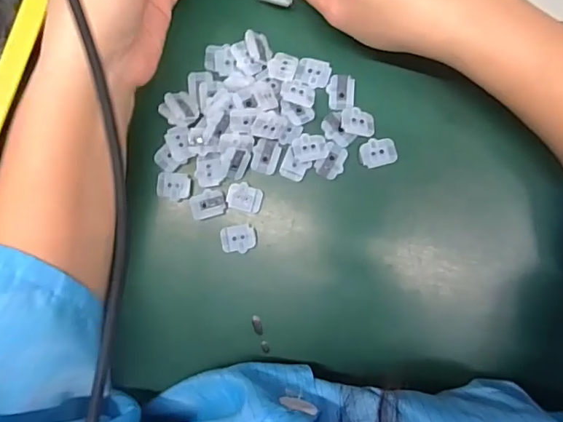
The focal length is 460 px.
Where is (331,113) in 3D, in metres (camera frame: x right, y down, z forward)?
(0.031, -0.061, 0.285)

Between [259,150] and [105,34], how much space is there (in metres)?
0.11

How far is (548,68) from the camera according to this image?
217 millimetres

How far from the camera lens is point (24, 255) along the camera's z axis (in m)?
0.23

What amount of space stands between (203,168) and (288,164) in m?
0.05

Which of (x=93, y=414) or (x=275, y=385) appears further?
(x=275, y=385)

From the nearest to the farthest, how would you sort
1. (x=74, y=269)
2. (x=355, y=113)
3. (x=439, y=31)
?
(x=439, y=31), (x=74, y=269), (x=355, y=113)

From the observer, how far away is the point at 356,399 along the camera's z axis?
0.783 ft

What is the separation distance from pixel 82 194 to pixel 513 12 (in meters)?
0.24

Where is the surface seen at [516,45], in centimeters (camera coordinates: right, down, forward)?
(11.4, -8.0, 21.8)

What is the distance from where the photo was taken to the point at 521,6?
0.23m

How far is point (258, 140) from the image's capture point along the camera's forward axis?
0.947 feet

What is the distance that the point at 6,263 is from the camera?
0.23 metres

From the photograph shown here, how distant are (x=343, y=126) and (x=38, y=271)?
18.3 centimetres

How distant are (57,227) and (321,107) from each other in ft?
0.54

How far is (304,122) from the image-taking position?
0.933ft

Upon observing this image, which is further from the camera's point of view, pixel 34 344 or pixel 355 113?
pixel 355 113

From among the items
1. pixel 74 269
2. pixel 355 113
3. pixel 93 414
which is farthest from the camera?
pixel 355 113

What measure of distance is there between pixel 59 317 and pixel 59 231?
0.04 meters

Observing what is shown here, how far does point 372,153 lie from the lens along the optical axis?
281 mm

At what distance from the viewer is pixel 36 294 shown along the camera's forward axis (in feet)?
0.77

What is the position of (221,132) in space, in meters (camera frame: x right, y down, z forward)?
(-0.036, -0.048, 0.281)

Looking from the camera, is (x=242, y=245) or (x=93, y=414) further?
(x=242, y=245)
